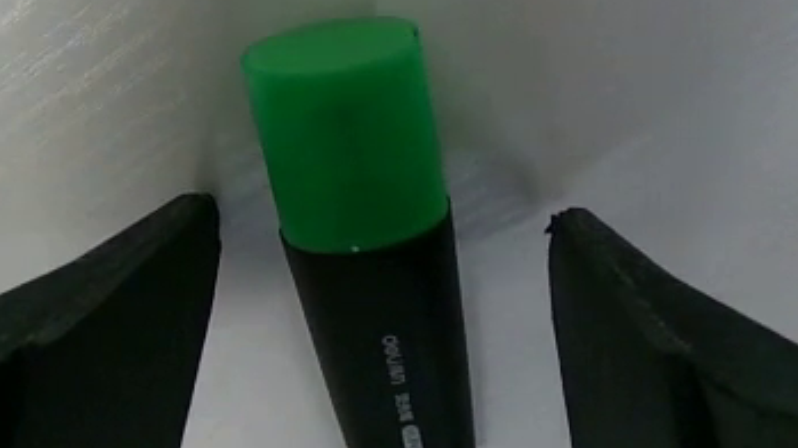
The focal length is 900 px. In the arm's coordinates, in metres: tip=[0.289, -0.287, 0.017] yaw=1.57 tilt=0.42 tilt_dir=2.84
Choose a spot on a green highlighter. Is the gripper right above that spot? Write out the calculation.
Green highlighter: at (339, 88)
Spot straight below the gripper: (377, 218)
Gap right in the picture: about -0.006 m
Gap up in the picture: about 0.030 m
Picture right, in the arm's axes = (cos(yaw), sin(yaw)) = (cos(1.57), sin(1.57)) = (0.001, 1.000)
Picture up, in the arm's axes = (-sin(yaw), cos(yaw)) = (-1.000, 0.001)
Move = gap right * picture right + gap up * picture up = -0.006 * (0.001, 1.000) + 0.030 * (-1.000, 0.001) = (-0.030, -0.006) m
New position = tip + move = (0.289, -0.287) + (-0.030, -0.006) = (0.259, -0.293) m
Length of the move = sqrt((-0.030)^2 + (-0.006)^2) = 0.031 m
Lined up (within 0.02 m)? 0.031 >= 0.02, so no
